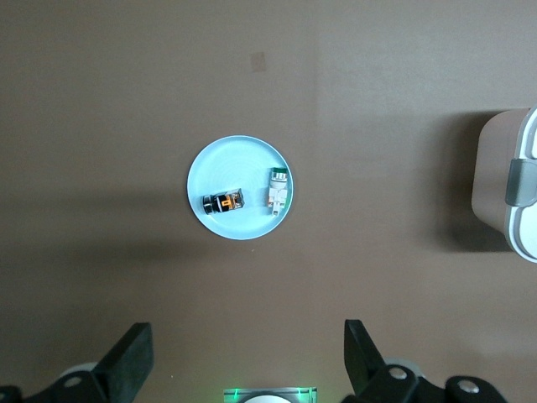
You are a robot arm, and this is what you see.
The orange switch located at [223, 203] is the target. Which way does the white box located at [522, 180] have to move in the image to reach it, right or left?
Left
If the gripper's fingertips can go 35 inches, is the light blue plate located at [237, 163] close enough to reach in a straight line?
Yes
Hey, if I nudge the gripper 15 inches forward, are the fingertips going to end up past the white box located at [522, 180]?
Yes
